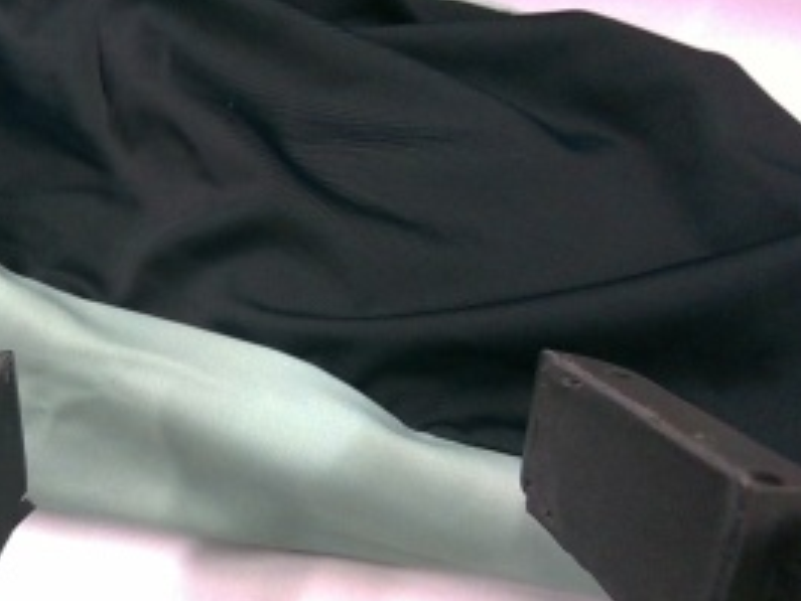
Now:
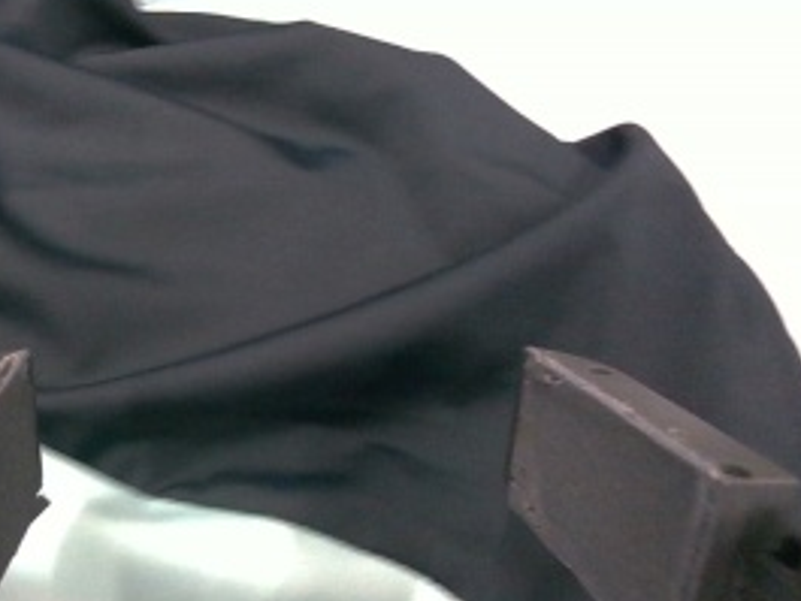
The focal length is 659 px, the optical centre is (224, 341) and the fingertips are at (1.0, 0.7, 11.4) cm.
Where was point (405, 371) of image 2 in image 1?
[678, 344]
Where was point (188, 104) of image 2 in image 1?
[463, 79]
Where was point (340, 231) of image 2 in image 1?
[603, 212]
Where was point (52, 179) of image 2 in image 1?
[330, 135]
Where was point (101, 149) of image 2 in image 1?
[376, 111]
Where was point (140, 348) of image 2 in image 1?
[413, 293]
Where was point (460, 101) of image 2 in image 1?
[738, 103]
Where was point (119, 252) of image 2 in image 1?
[395, 205]
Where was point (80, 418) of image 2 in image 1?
[361, 347]
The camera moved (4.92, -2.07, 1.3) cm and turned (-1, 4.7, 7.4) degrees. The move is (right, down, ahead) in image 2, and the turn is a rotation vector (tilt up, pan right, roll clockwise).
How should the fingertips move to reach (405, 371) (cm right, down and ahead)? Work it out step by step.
In image 1: (678, 344)
Lens distortion: small
With the camera's turn undone = (678, 344) rotated by (1, -4.7, -7.4) degrees = (599, 280)
Shift in x = 599 - 405 = 194 px
Pixels from centre = 599 - 224 = 375 px
Depth = (focal length × move right - pixels from centre × move ahead) / shift = (659 × 4.92 - 375 × 1.3) / 194 = (3242.28 - 487.5) / 194 = 2754.78 / 194 = 14.2 cm
Right of the camera = (x - centre x) × depth / focal length = (405 - 224) × 14.2 / 659 = 3.9 cm
Down from the camera = (y - centre y) × depth / focal length = (371 - 341) × 14.2 / 659 = 0.6 cm
Offset = (right, down, depth) - fingertips = (3.9, 0.6, 14.2) - (1.0, 0.7, 11.4) = (2.9, -0.1, 2.8) cm
Between the fingers? no
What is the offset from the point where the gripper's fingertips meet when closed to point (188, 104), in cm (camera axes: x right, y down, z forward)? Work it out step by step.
In image 1: (463, 79)
Lens distortion: small
With the camera's turn undone = (463, 79) rotated by (1, -4.7, -7.4) degrees = (370, 47)
Shift in x = 370 - 188 = 182 px
Pixels from centre = 370 - 224 = 146 px
Depth = (focal length × move right - pixels from centre × move ahead) / shift = (659 × 4.92 - 146 × 1.3) / 182 = (3242.28 - 189.8) / 182 = 3052.48 / 182 = 16.8 cm
Right of the camera = (x - centre x) × depth / focal length = (188 - 224) × 16.8 / 659 = -0.9 cm
Down from the camera = (y - centre y) × depth / focal length = (104 - 341) × 16.8 / 659 = -6.0 cm
Offset = (right, down, depth) - fingertips = (-0.9, -6.0, 16.8) - (1.0, 0.7, 11.4) = (-1.9, -6.7, 5.4) cm
Between the fingers? no
